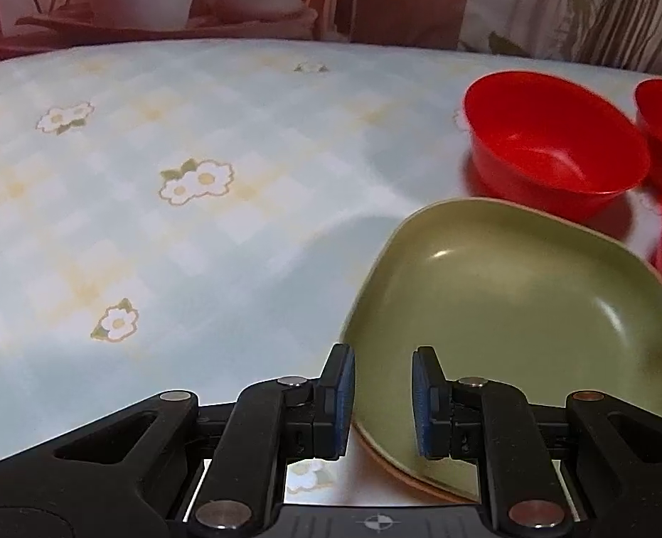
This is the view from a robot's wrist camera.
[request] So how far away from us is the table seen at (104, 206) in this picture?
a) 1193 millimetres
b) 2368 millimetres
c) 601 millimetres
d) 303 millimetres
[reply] d)
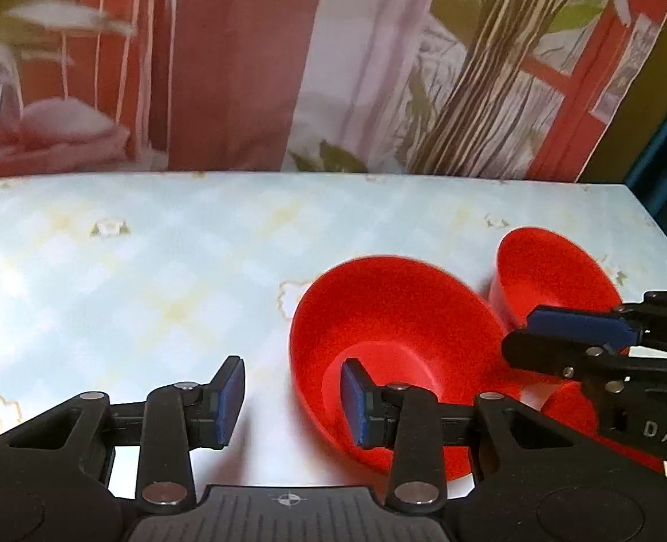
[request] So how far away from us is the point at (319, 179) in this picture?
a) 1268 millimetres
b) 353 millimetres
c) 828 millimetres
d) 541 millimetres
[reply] b)
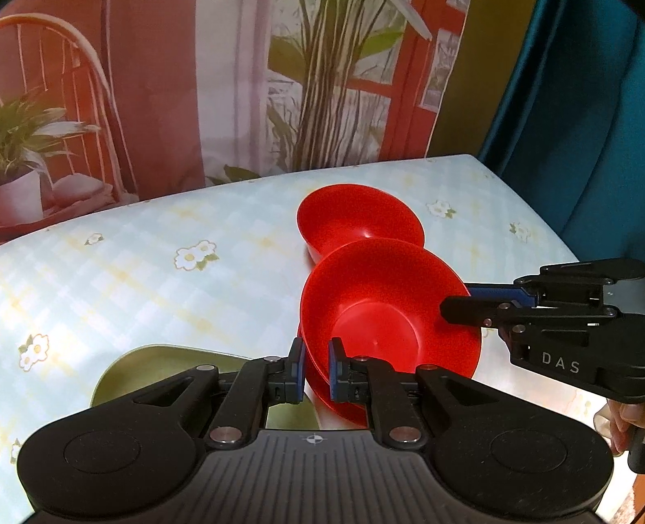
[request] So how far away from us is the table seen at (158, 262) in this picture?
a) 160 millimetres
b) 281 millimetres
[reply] b)
